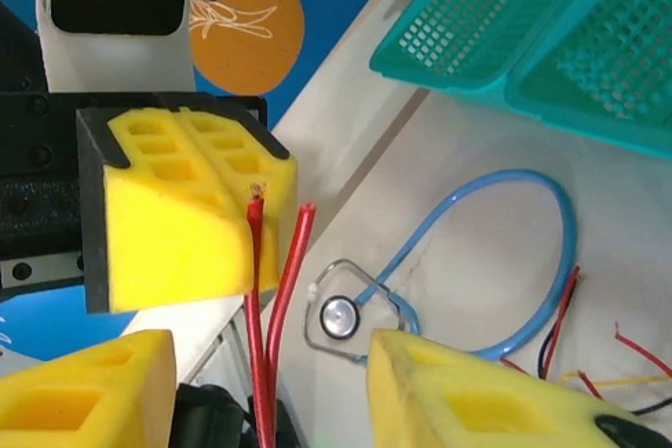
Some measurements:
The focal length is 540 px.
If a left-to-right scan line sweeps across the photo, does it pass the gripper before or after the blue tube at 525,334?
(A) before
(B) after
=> (A)
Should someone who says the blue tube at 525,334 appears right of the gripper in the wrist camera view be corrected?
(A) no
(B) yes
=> (A)
